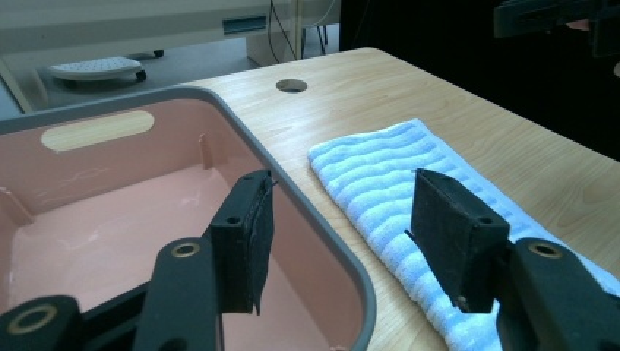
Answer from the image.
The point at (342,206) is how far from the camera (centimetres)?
29.6 centimetres.

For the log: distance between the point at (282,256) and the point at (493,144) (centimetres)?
32.1 centimetres.

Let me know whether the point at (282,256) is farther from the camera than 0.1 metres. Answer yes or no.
Yes.

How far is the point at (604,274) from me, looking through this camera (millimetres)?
243 millimetres.

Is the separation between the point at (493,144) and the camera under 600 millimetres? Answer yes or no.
Yes.

